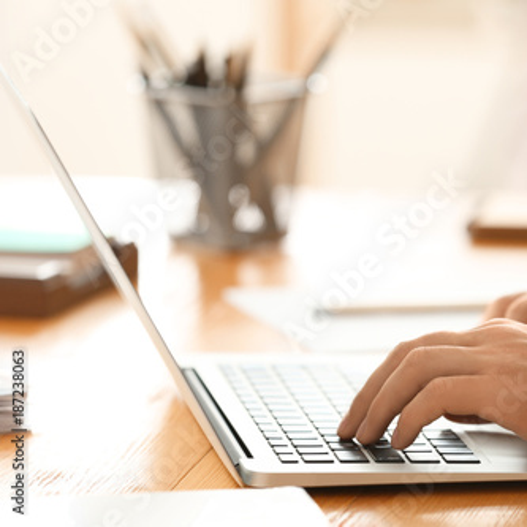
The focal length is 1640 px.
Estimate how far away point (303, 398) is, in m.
0.884
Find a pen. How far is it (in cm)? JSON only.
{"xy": [402, 307], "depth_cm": 112.6}
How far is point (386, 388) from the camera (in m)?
0.817
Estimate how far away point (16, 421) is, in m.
0.860
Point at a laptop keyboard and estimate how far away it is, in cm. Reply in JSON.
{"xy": [320, 412], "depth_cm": 86.0}
